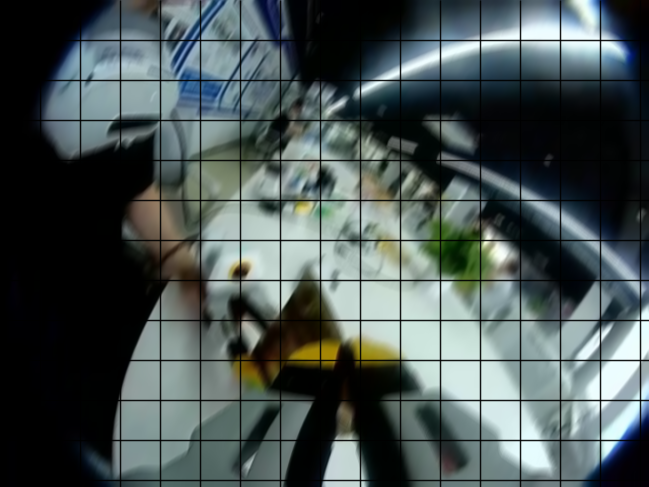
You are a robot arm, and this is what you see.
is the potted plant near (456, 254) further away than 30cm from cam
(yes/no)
yes
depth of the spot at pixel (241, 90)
266.1cm
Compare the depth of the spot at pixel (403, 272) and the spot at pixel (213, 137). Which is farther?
the spot at pixel (213, 137)
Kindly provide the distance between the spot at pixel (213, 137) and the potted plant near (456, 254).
373.1cm
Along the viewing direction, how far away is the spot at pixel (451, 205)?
452.5cm
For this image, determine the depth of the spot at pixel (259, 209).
64.7cm
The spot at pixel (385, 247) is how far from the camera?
94.7cm
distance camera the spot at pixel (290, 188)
81.2cm
